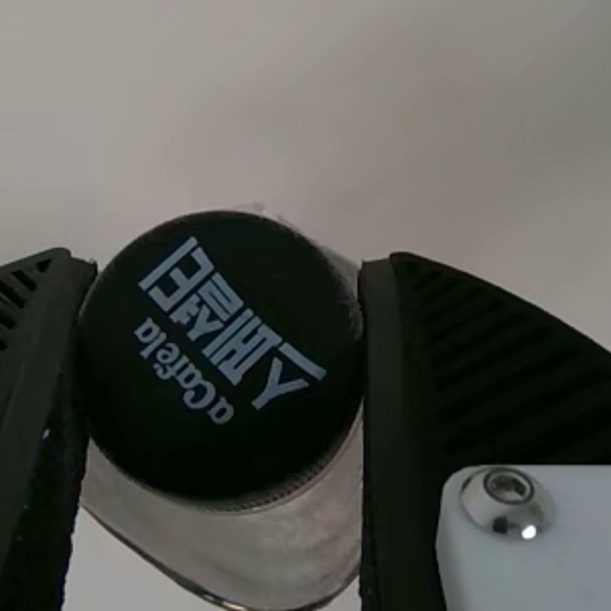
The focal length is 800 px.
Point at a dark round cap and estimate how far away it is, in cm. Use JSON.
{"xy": [224, 319], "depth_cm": 10.8}
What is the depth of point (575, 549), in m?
0.065
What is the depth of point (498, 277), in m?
0.305
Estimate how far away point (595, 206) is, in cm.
31.6
